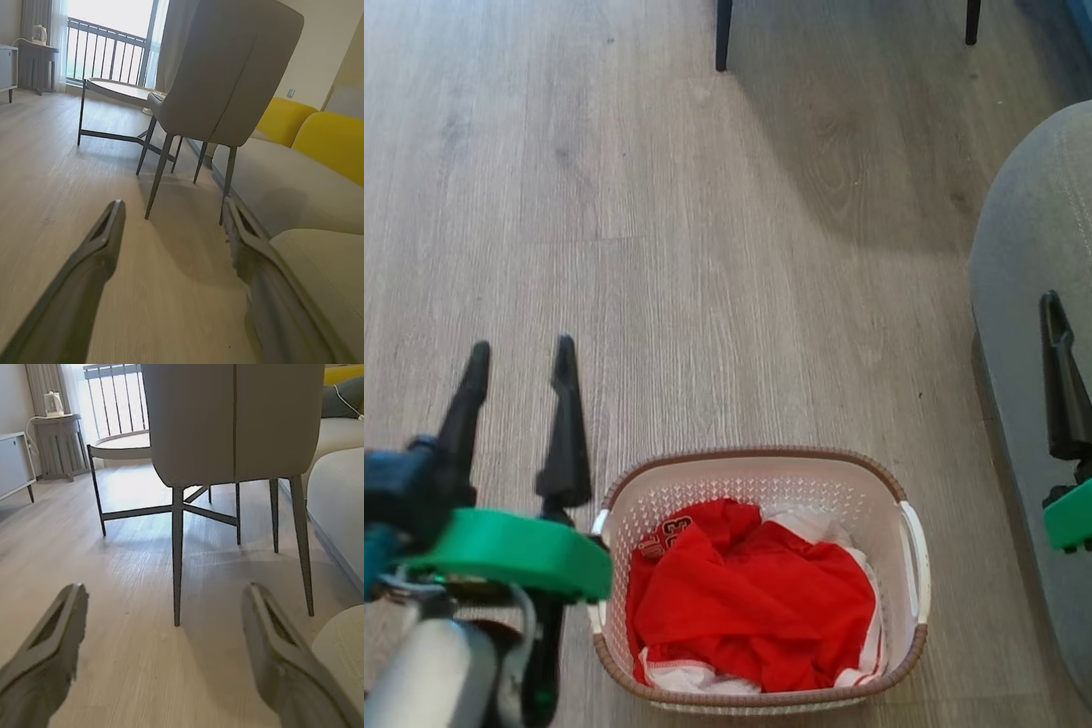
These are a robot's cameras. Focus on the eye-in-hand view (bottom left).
sensor-to-grey upholstered chair at [228, 369] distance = 0.8 metres
pixel [72, 550] distance from viewpoint = 1.9 metres
true distance the grey upholstered chair at [228, 369] to pixel [167, 434] = 0.2 metres
depth of pixel [48, 431] = 3.6 metres
sensor-to-pixel [203, 400] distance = 0.9 metres
pixel [167, 434] z-depth = 0.9 metres
